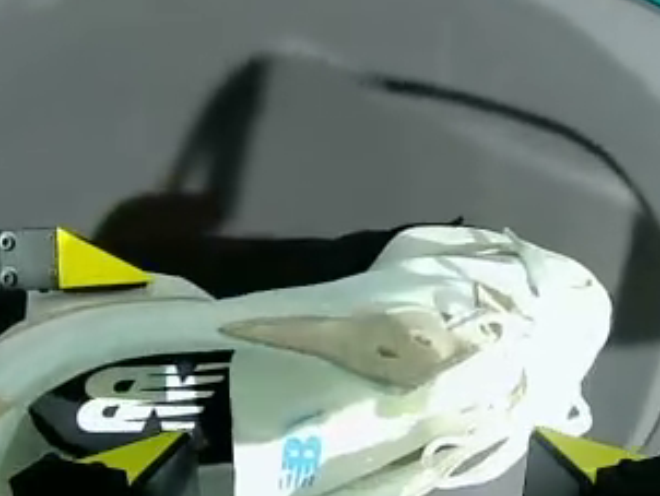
Prompt: Need to know the nearer one: the point at (147, 49) or the point at (656, 372). Answer in JSON.
Response: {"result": "point at (147, 49)"}

Prompt: Report the depth value at the point at (645, 180). I need it in meters. Answer in JSON.
Response: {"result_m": 0.298}

Prompt: Now find how far the point at (396, 202) is from the point at (656, 372). I need it in meters. Answer in JSON.
Response: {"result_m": 0.297}

Prompt: Now determine: the point at (333, 1) or the point at (401, 280), which is farther from the camera? Answer in JSON.
Response: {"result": "point at (333, 1)"}

